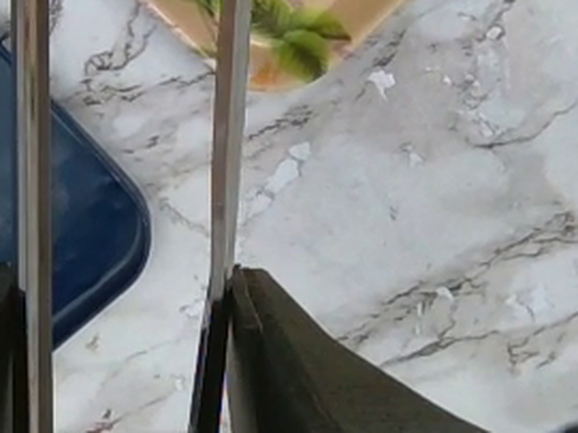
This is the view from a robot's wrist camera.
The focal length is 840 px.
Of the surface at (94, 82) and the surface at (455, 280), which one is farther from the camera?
The surface at (455, 280)

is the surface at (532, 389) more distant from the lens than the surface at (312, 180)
Yes

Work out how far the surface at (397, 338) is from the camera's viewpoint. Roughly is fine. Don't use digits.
Twelve inches

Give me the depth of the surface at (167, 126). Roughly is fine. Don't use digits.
Ten inches

